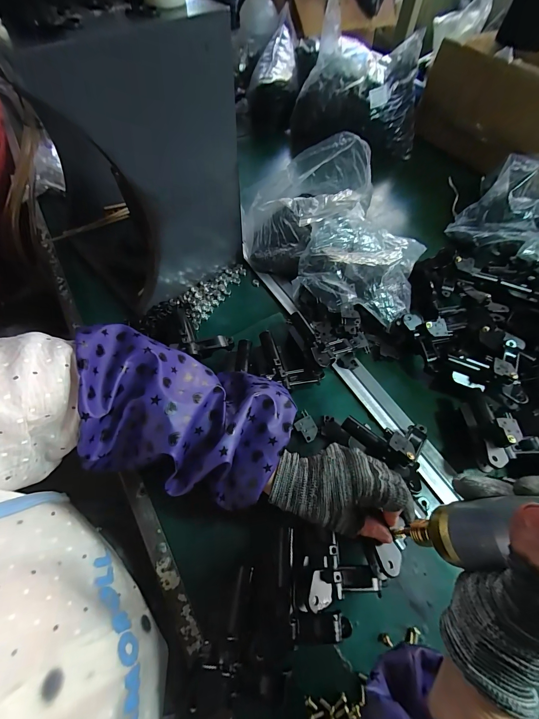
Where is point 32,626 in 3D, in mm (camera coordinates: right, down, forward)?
(-132, 149, 167)

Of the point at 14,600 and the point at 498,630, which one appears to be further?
the point at 14,600

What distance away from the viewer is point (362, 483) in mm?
244

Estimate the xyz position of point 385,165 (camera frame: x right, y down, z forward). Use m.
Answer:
(0.288, -0.484, 0.744)

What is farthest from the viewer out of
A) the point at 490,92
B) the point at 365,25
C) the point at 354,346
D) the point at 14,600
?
the point at 365,25

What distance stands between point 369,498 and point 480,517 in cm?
8.1

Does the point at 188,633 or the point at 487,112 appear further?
the point at 487,112

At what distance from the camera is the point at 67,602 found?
18.9 cm

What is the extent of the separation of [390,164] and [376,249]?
43.9cm

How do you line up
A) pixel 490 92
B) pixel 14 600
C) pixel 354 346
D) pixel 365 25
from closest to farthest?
pixel 14 600 → pixel 354 346 → pixel 490 92 → pixel 365 25

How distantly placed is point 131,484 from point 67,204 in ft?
1.976

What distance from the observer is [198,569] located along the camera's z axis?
0.293 meters

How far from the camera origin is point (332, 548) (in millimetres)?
266

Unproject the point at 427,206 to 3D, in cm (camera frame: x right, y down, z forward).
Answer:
(35.6, -34.5, 67.3)

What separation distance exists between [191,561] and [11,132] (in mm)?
1023

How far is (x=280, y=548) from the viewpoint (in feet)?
0.916

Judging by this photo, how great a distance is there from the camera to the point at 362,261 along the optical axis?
1.436 feet

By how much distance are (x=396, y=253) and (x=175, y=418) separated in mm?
402

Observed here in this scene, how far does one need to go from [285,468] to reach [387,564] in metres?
0.122

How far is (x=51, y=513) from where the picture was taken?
211 millimetres

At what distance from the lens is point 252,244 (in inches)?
18.96

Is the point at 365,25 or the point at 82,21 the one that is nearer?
the point at 82,21

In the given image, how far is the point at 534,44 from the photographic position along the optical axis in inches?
23.03
